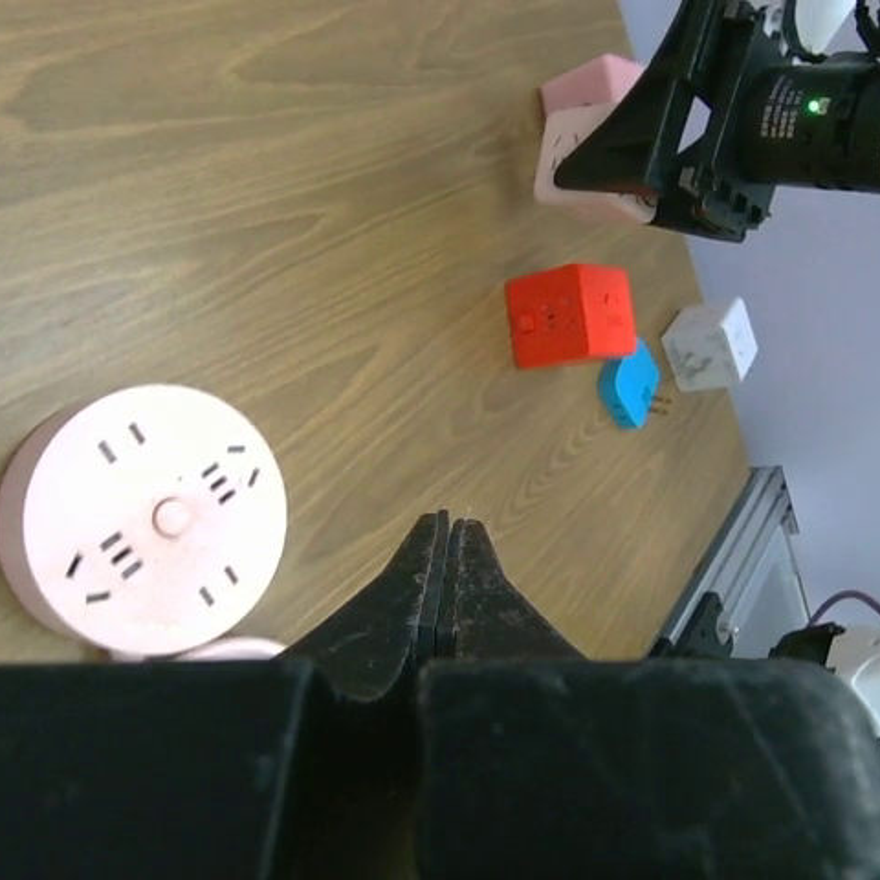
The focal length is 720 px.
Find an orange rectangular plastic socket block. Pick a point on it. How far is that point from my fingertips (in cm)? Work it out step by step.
Where the fingertips would meet: pixel (451, 528), depth ~ 14.9 cm
Orange rectangular plastic socket block: pixel (571, 312), depth ~ 44.5 cm
Ahead = object depth - fingertip depth = 44.5 - 14.9 = 29.6 cm
Right of the fingertips ~ 6.2 cm
Down from the fingertips ~ -10.2 cm
Total distance = sqrt(ahead**2 + right**2 + down**2) = sqrt(29.6**2 + 6.2**2 + (-10.2)**2) = 31.9 cm
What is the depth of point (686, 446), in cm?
66.7
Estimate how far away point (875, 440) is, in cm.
73.9
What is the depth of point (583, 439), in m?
0.536
